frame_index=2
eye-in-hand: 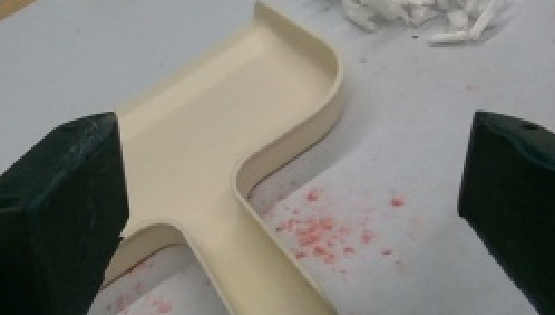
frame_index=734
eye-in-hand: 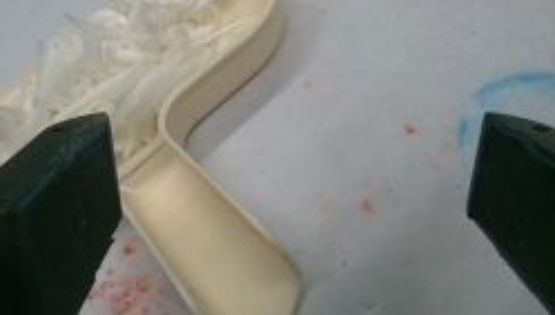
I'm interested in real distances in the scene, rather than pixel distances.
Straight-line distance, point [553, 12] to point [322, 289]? Around 12 cm, point to point.
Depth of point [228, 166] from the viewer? Close to 16 cm.
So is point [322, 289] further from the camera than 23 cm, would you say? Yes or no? No.
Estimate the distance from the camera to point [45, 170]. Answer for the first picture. 8 cm, roughly.
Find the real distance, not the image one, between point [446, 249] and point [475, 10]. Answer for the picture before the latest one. About 13 cm apart.
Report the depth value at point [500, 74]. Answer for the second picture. Approximately 15 cm.
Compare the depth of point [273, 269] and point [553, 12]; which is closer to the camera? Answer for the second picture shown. Point [273, 269] is nearer.
